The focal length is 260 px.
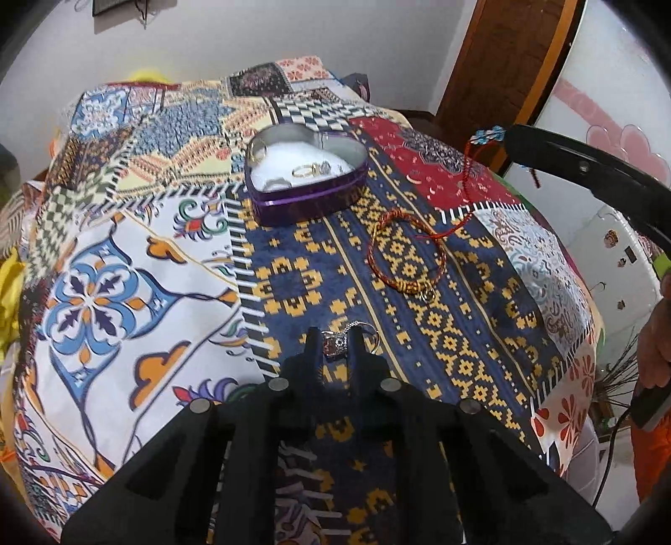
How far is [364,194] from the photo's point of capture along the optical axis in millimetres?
209

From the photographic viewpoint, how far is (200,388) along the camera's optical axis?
0.293ft

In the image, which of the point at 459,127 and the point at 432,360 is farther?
the point at 459,127

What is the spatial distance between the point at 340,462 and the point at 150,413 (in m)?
0.085

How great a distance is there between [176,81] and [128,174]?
3.971ft

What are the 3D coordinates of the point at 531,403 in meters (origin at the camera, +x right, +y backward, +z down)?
(0.121, -0.110, 0.083)

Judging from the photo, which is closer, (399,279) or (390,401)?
(390,401)

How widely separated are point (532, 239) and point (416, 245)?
135mm

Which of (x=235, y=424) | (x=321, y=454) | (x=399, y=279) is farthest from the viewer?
(x=399, y=279)

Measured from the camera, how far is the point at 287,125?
20.6 cm

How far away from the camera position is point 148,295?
11.9 centimetres

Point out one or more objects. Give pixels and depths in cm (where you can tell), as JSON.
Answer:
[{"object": "purple heart-shaped tin", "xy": [308, 197], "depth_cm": 16.8}, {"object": "red-and-gold cord bracelet", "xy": [405, 252]}, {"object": "silver ring", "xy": [336, 344]}]

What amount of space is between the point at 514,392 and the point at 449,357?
0.169ft

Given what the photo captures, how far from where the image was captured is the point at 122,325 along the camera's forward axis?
9.8 cm

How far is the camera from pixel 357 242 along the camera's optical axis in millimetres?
174

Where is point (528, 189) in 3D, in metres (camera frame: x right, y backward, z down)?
(0.843, -0.864, -0.356)

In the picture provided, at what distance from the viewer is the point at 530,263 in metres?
0.175

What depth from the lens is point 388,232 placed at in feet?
0.592
